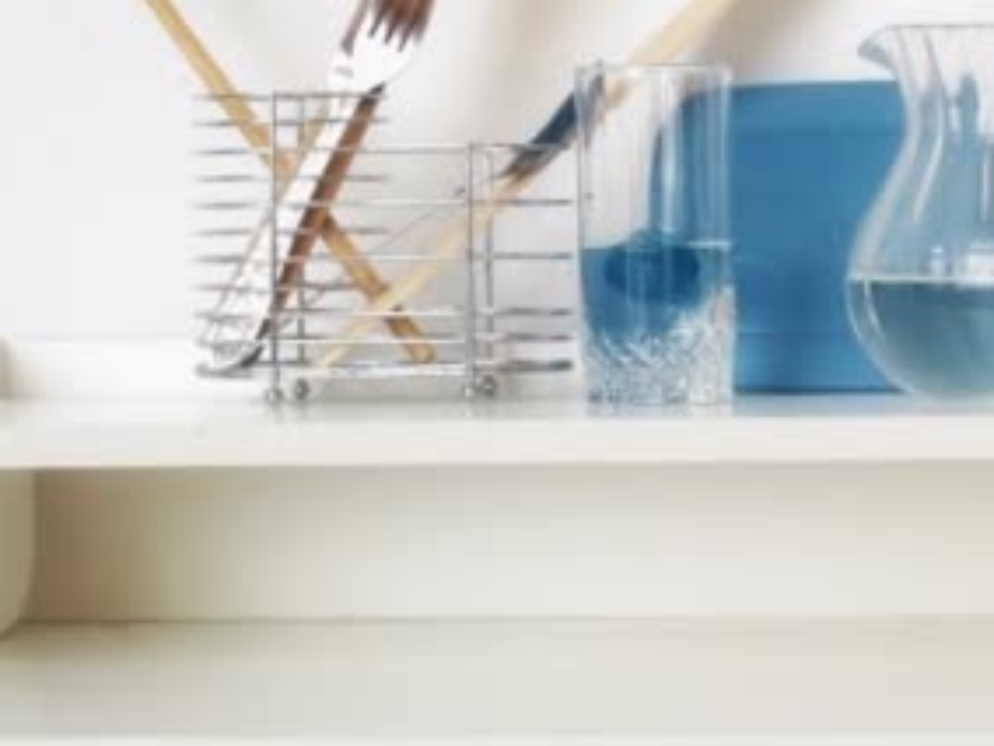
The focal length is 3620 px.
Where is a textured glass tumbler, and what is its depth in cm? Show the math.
Location: (656, 232)
Endpoints: (652, 68), (659, 404)
Size in pixels = sqrt((659 - 652)^2 + (404 - 68)^2) = 336 px
Actual size ≈ 15.1 cm
Distance = focal length * actual size / size in pixels = 3620 * 15.1 / 336 = 162.7 cm
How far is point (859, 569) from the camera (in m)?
1.735
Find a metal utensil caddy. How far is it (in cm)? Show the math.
Location: (393, 246)
Endpoints: (197, 201), (572, 313)
Size in pixels = sqrt((572 - 197)^2 + (313 - 201)^2) = 391 px
Actual size ≈ 18.8 cm
Distance = focal length * actual size / size in pixels = 3620 * 18.8 / 391 = 174.1 cm
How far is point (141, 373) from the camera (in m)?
1.774
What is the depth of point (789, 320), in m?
1.710
